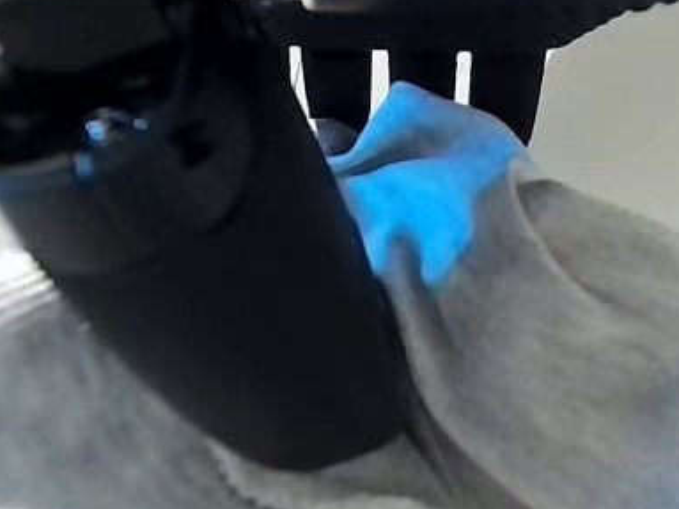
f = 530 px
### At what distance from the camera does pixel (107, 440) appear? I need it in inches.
About 3.1 in from the camera.

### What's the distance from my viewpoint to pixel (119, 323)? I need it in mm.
Maybe 72 mm.

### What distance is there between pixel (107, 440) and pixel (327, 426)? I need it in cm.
Roughly 3.0 cm.

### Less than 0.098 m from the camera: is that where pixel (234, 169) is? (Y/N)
Y

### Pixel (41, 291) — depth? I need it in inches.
Its depth is about 3.3 in.

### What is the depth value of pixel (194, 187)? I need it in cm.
6.1 cm, roughly.

